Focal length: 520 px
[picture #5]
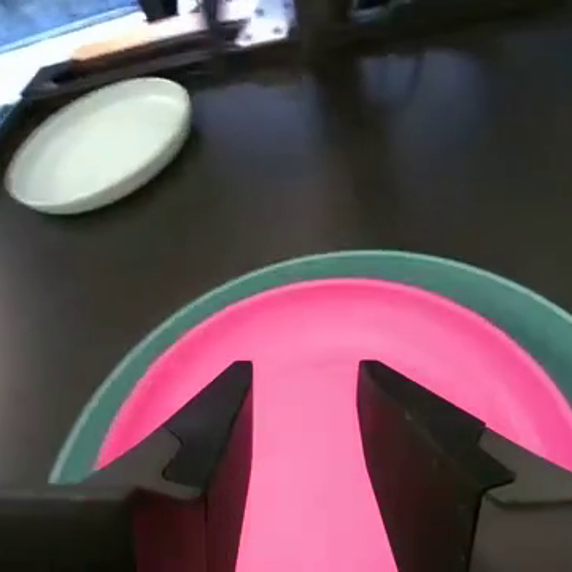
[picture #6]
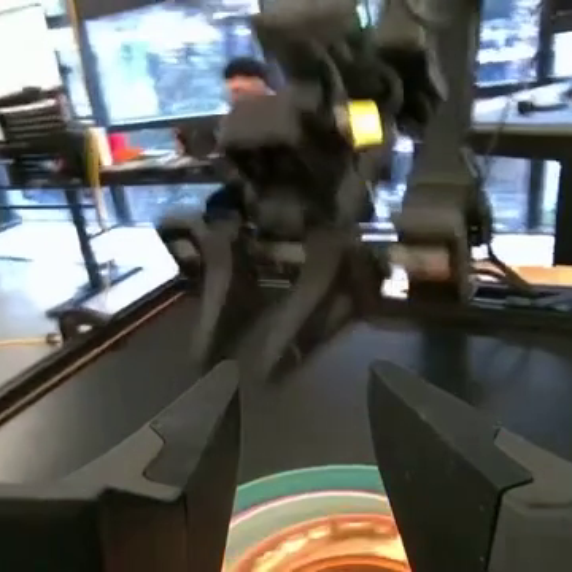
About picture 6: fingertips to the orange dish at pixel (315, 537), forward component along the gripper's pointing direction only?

approx. 124 millimetres

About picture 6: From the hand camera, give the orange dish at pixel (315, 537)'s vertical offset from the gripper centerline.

171 millimetres down

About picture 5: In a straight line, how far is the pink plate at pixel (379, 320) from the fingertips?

approx. 147 millimetres

